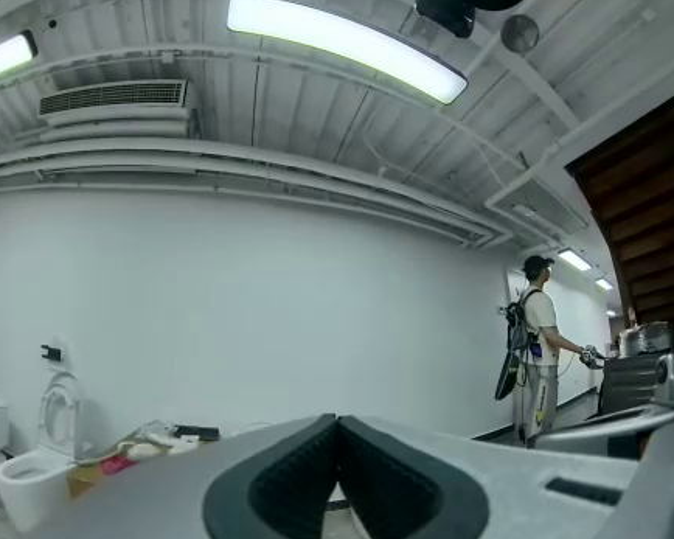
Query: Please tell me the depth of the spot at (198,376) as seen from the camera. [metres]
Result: 1.4
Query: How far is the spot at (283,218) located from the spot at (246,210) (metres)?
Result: 0.3
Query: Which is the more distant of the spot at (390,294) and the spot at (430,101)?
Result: spot at (390,294)
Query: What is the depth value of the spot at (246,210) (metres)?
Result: 2.0
